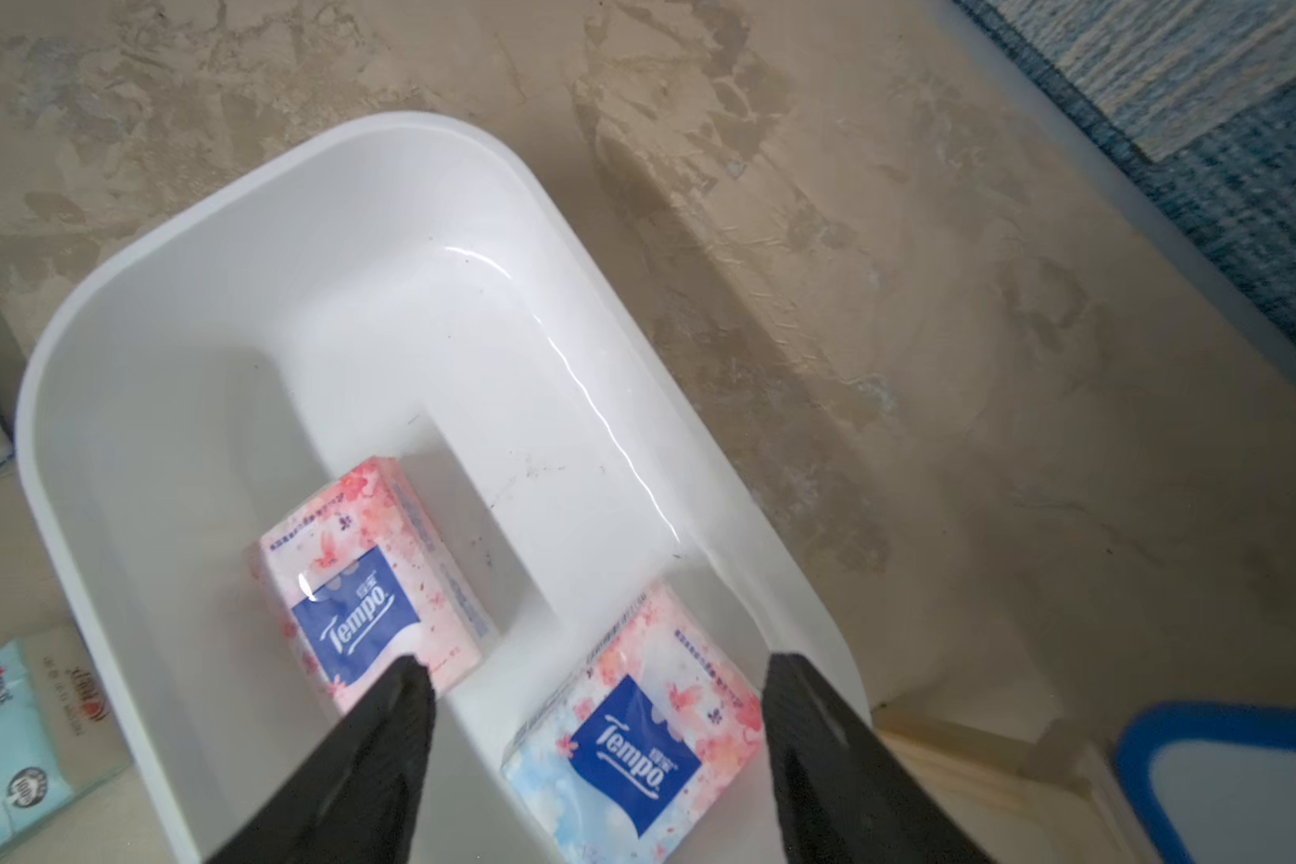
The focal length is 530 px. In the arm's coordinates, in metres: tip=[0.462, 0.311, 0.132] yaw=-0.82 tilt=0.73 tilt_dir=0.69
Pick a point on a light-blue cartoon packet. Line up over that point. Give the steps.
Light-blue cartoon packet: at (9, 743)
Where the gripper would land: (585, 609)
Error right in the image ≈ -0.181 m
Error up in the image ≈ -0.036 m
Image right, in the arm's axes = (cos(yaw), sin(yaw)) = (cos(-0.82), sin(-0.82)) = (0.682, -0.731)
Image up, in the arm's axes = (-sin(yaw), cos(yaw)) = (0.731, 0.682)
Move = error right × image right + error up × image up = -0.181 × (0.682, -0.731) + (-0.036) × (0.731, 0.682) = (-0.150, 0.108) m
New position = tip + move = (0.462, 0.311) + (-0.150, 0.108) = (0.312, 0.419) m
Length of the move = √((-0.150)² + 0.108²) = 0.185 m
Lined up to begin with (within 0.02 m)? 0.185 ≥ 0.02, so no
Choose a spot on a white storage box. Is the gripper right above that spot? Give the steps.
White storage box: at (378, 305)
Where the gripper would land: (585, 609)
Error right in the image ≈ -0.089 m
Error up in the image ≈ 0.112 m
Image right, in the arm's axes = (cos(yaw), sin(yaw)) = (cos(-0.82), sin(-0.82)) = (0.682, -0.731)
Image up, in the arm's axes = (-sin(yaw), cos(yaw)) = (0.731, 0.682)
Move = error right × image right + error up × image up = -0.089 × (0.682, -0.731) + 0.112 × (0.731, 0.682) = (0.021, 0.141) m
New position = tip + move = (0.462, 0.311) + (0.021, 0.141) = (0.483, 0.452) m
Length of the move = √(0.021² + 0.141²) = 0.143 m
Lined up (within 0.02 m)? 0.143 ≥ 0.02, so no
